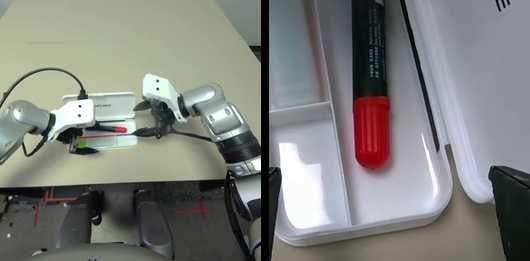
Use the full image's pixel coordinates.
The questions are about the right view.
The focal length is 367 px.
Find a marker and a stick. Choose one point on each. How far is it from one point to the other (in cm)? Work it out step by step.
Marker: at (370, 57), depth: about 17.9 cm
Stick: at (279, 31), depth: about 19.4 cm
Offset across the image: about 5.1 cm
Depth offset = 19.4 - 17.9 = 1.5 cm
Total distance = sqrt(offset across the image^2 + depth offset^2) = sqrt(5.1^2 + 1.5^2) = 5.3 cm
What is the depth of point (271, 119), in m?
0.179
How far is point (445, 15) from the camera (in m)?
0.173
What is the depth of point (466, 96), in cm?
15.9
